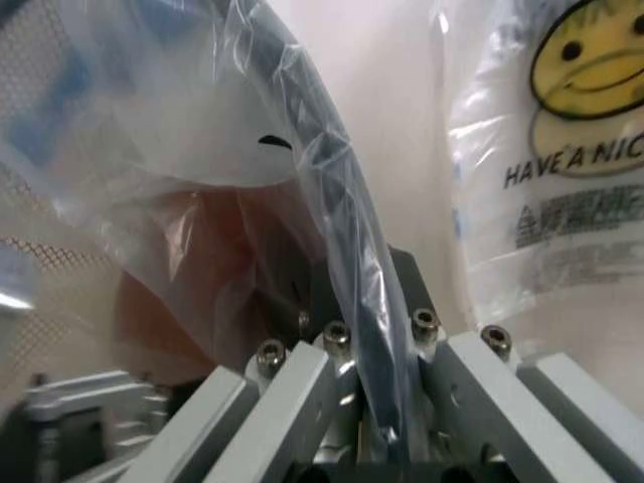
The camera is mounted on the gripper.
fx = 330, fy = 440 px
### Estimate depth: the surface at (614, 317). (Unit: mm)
Maybe 341 mm.

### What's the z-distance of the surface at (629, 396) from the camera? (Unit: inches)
Maybe 13.9 in.

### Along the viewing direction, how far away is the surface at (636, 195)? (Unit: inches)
I'd say 12.0 in.

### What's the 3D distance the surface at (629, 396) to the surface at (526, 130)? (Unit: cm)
Looks like 24.9 cm.

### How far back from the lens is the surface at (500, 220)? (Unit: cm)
Approximately 34.3 cm.

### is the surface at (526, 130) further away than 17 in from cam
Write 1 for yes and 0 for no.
0

